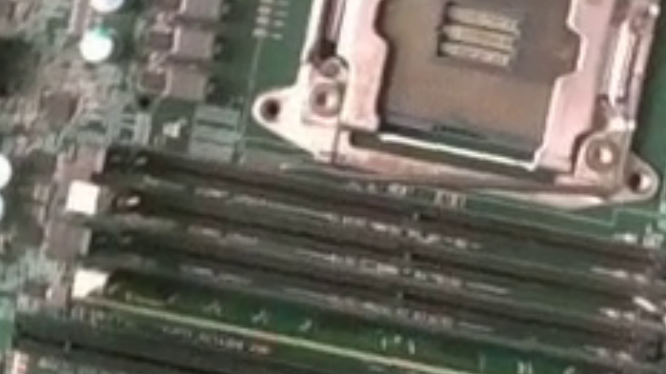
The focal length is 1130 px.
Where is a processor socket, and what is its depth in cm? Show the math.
Pixel: (481, 24)
Edges: (314, 7), (648, 68)
Size in the image = sqrt((648 - 314)^2 + (68 - 7)^2) = 340 px
True size: about 8.5 cm
Depth = focal length * true size / size in the image = 1130 * 8.5 / 340 = 28.2 cm
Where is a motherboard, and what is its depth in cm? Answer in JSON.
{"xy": [407, 61], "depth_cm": 28.4}
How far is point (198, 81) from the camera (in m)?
0.281
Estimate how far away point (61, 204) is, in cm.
28.9
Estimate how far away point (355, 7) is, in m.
0.282
